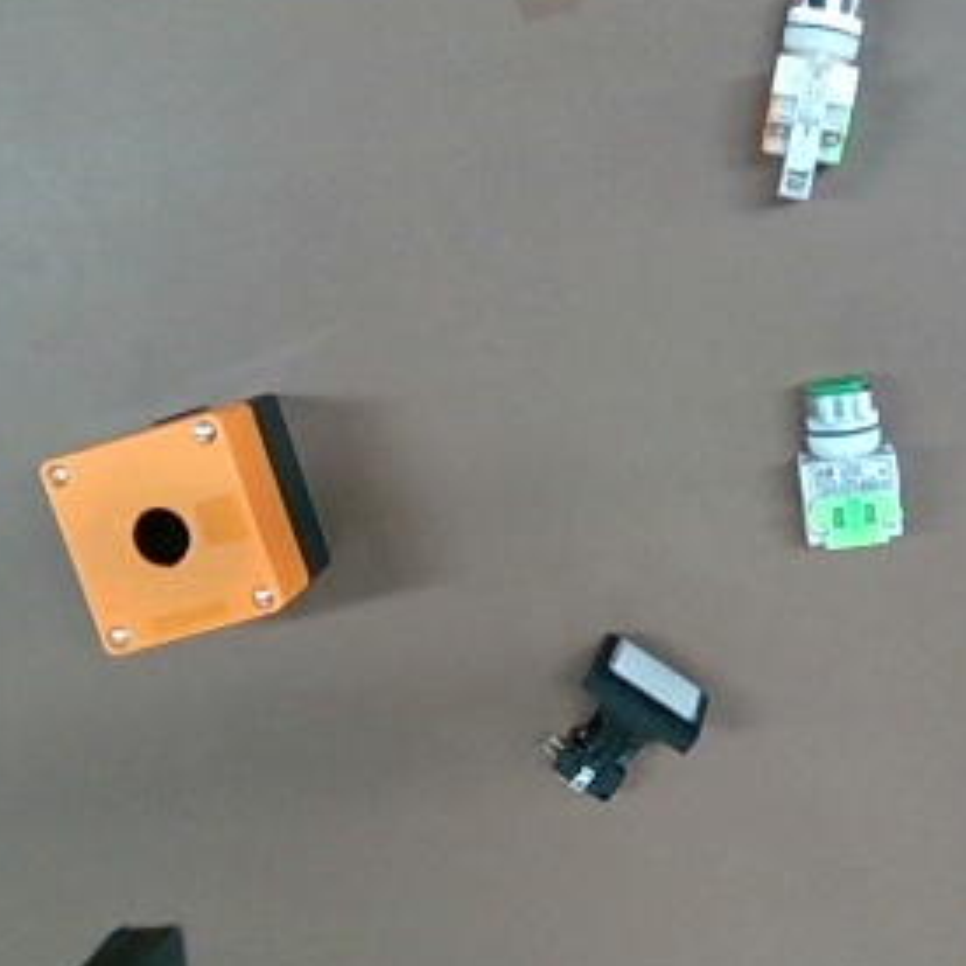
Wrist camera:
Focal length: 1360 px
Operator: how wide is the orange box located at (187,519), more than 4.5 cm?
Robot: yes
Operator: Distance of the orange box located at (187,519) from the lens? Report lengths in centimetres. Reply in plain English.
Robot: Maybe 49.0 cm.
